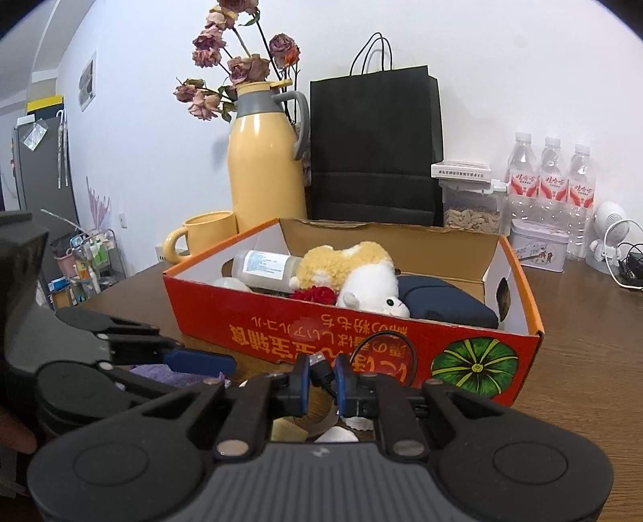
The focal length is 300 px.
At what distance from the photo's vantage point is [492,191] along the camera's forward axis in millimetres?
385

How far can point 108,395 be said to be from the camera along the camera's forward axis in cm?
9.9

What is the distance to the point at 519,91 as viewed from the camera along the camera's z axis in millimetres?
378

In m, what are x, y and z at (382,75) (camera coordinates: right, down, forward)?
(0.108, -0.379, 0.421)

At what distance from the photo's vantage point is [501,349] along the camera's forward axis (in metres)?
0.154

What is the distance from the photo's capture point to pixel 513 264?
244 mm

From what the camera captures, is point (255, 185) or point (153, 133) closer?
point (255, 185)

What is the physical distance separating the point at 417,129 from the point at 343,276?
1.062 feet

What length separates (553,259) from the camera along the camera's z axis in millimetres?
375

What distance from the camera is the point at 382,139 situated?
1.565ft

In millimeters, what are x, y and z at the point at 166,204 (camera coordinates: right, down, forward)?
(-641, -354, 1085)

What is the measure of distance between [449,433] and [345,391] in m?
0.044

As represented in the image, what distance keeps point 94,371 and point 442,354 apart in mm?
196

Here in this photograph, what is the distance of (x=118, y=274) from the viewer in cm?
161.7

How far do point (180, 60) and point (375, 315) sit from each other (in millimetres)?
1152

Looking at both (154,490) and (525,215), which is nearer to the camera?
(154,490)

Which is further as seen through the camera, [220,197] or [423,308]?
[220,197]
